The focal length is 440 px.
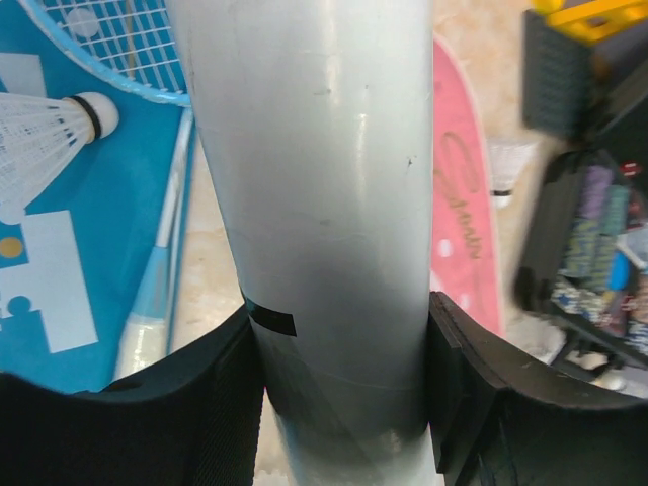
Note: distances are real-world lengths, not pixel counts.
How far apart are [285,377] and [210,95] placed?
2.57 inches

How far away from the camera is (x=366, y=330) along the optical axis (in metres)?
0.095

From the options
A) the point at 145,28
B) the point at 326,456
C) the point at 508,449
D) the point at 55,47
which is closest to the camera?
the point at 508,449

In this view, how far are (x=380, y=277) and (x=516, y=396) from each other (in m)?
0.038

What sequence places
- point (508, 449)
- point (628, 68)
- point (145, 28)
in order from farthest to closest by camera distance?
1. point (628, 68)
2. point (145, 28)
3. point (508, 449)

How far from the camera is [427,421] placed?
11.9 cm

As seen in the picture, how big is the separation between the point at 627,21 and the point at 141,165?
56.6cm

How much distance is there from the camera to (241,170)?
8.3cm

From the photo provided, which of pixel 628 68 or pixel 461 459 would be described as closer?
pixel 461 459

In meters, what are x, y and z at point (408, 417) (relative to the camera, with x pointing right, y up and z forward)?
(0.022, -0.045, 0.112)

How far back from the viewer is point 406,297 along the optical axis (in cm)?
9.7

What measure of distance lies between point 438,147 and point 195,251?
0.776 feet

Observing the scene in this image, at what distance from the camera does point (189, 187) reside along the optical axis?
0.315 metres

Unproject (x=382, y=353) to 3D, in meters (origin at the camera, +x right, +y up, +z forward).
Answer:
(0.013, -0.025, 0.099)

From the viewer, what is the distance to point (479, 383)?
73 mm

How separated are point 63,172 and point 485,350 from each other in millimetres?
266

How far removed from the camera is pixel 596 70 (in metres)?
0.568

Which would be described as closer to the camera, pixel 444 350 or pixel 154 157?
pixel 444 350

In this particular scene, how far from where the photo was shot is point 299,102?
73 millimetres

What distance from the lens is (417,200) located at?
0.298 feet

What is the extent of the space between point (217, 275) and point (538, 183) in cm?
42.3

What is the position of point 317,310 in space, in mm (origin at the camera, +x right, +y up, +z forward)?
(-1, -14, 92)

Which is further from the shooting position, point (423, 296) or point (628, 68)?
point (628, 68)
